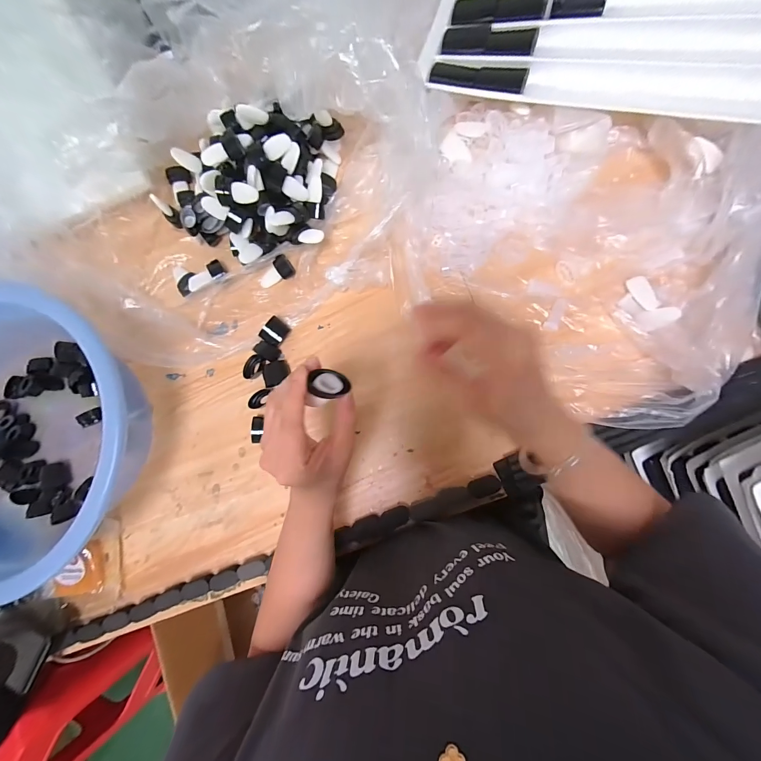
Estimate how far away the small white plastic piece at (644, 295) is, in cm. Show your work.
Opposite edges: (633, 277), (653, 310)
Actual size ≈ 4.6 cm
Apparent size = √((653 − 633)² + (310 − 277)²) = 39 px
Focal length ≈ 330 px
Distance from the camera = focal length × actual size / apparent size = 330 × 4.6 / 39 = 38.9 cm
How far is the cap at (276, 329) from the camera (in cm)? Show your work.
Opposite edges: (283, 320), (266, 342)
Actual size ≈ 3.6 cm
Apparent size = √((283 − 266)² + (342 − 320)²) = 28 px
Distance from the camera = focal length × actual size / apparent size = 330 × 3.6 / 28 = 42.4 cm
